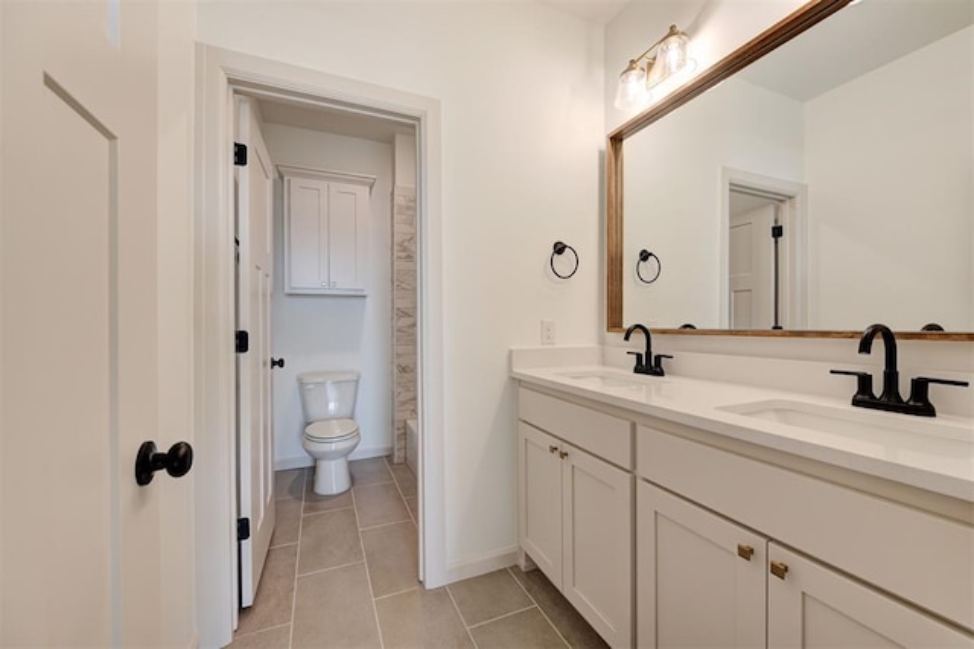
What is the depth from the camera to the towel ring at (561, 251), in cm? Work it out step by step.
Edges: (563, 241), (563, 280)
Real size across the view ≈ 18.7 cm
Apparent size = 280 - 241 = 39 px
Focal length ≈ 390 px
Distance = focal length × real size / apparent size = 390 × 18.7 / 39 = 187.0 cm
